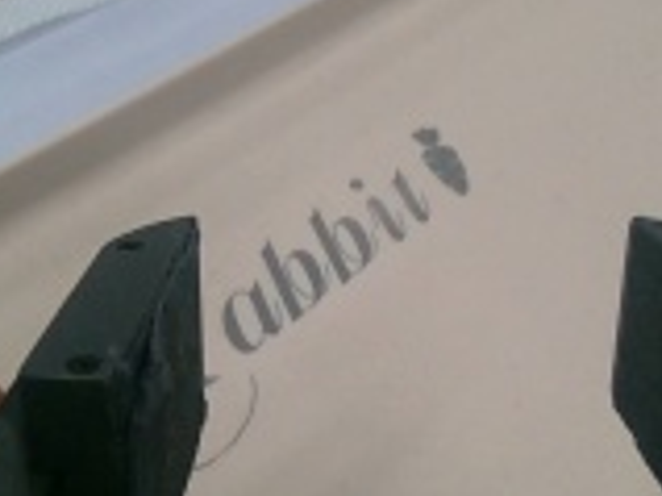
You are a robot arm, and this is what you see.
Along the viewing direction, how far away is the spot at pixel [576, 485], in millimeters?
160 millimeters.
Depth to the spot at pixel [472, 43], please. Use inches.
9.0 inches.
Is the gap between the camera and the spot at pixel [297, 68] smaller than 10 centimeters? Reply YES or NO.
NO.
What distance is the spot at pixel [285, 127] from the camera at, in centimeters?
20.1 centimeters.
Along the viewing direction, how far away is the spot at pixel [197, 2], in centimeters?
23.0 centimeters.
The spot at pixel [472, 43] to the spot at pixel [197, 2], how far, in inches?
2.8 inches.
